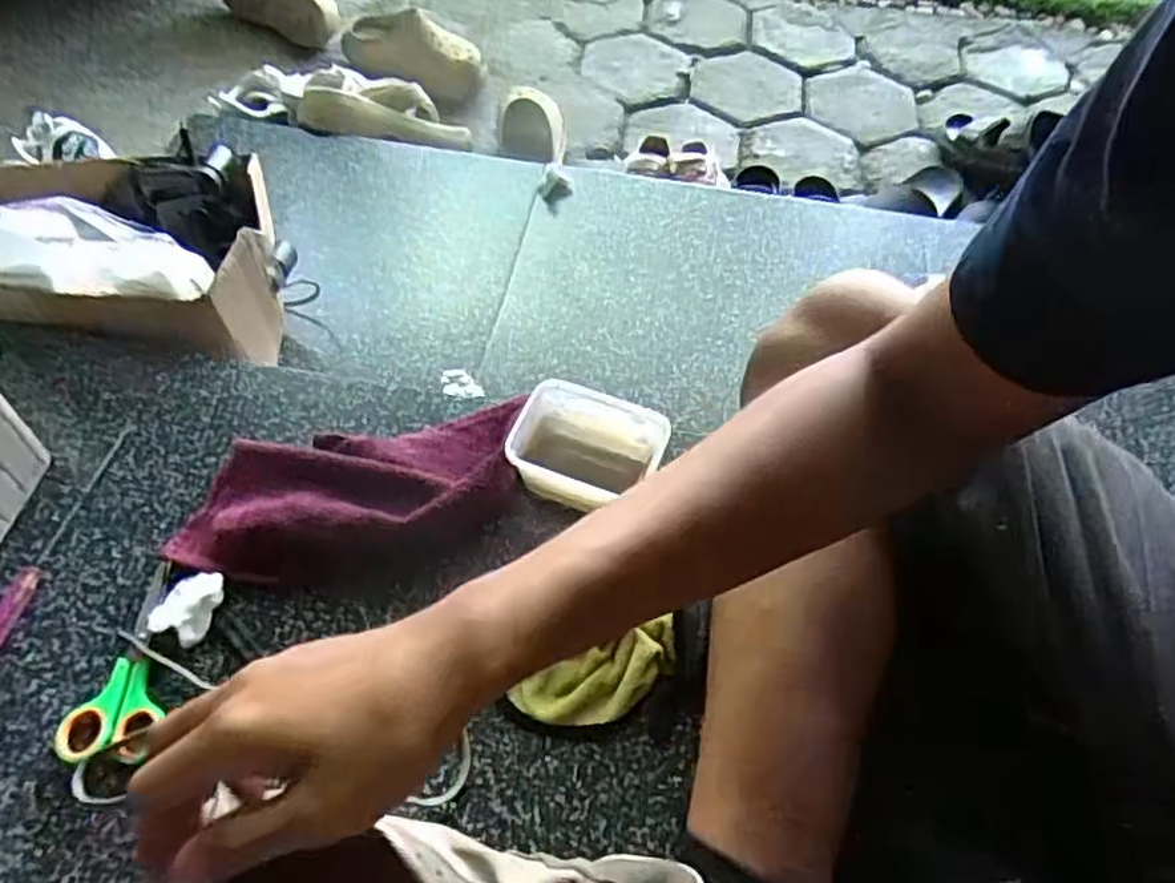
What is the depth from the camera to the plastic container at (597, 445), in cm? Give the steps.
Edge pixels: (513, 423), (656, 470)
Real size across the view ≈ 11.3 cm
Size in pixels = √((656 - 513)² + (470 - 423)²) = 151 px
Focal length ≈ 780 px
Depth = focal length · real size / size in pixels = 780 · 11.3 / 151 = 58.4 cm
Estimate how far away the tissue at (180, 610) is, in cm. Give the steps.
Edge pixels: (218, 573), (181, 647)
Real size across the view ≈ 5.7 cm
Size in pixels = √((218 - 181)² + (647 - 573)²) = 83 px
Depth = focal length · real size / size in pixels = 780 · 5.7 / 83 = 53.6 cm
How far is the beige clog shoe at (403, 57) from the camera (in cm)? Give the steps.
Edge pixels: (344, 30), (480, 85)
Real size across the view ≈ 25.1 cm
Size in pixels = √((480 - 344)² + (85 - 30)²) = 147 px
Depth = focal length · real size / size in pixels = 780 · 25.1 / 147 = 133.2 cm
